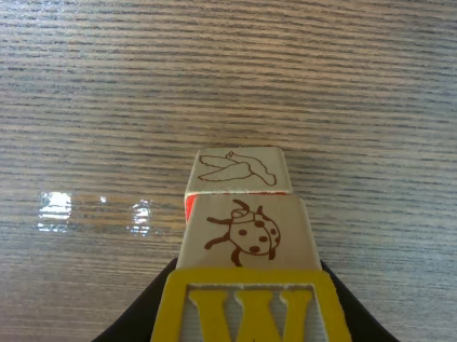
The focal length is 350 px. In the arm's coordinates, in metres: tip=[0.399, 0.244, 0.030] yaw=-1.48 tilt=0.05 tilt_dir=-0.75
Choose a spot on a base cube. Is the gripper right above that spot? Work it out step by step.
Base cube: at (234, 169)
Where the gripper would land: (245, 199)
Offset right in the image ≈ -0.003 m
Offset up in the image ≈ 0.021 m
Image right, in the arm's axes = (cos(yaw), sin(yaw)) = (cos(-1.48), sin(-1.48)) = (0.091, -0.996)
Image up, in the arm's axes = (-sin(yaw), cos(yaw)) = (0.996, 0.091)
Move = offset right · image right + offset up · image up = -0.003 · (0.091, -0.996) + 0.021 · (0.996, 0.091) = (0.021, 0.005) m
Target = tip + move = (0.399, 0.244) + (0.021, 0.005) = (0.420, 0.249) m
Distance to move = √(0.021² + 0.005²) = 0.022 m
Lined up (within 0.02 m)? 0.022 ≥ 0.02, so no
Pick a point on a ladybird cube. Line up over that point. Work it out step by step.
Ladybird cube: at (251, 236)
Where the gripper would land: (245, 199)
Offset right in the image ≈ 0.001 m
Offset up in the image ≈ 0.021 m (as if seen from straight overhead; perspective puts the point's pixel below the landing spot)
Image right, in the arm's axes = (cos(yaw), sin(yaw)) = (cos(-1.48), sin(-1.48)) = (0.091, -0.996)
Image up, in the arm's axes = (-sin(yaw), cos(yaw)) = (0.996, 0.091)
Move = offset right · image right + offset up · image up = 0.001 · (0.091, -0.996) + 0.021 · (0.996, 0.091) = (0.021, 0.001) m
Target = tip + move = (0.399, 0.244) + (0.021, 0.001) = (0.420, 0.245) m
Distance to move = √(0.021² + 0.001²) = 0.021 m
Already lined up (within 0.02 m)? 0.021 ≥ 0.02, so no
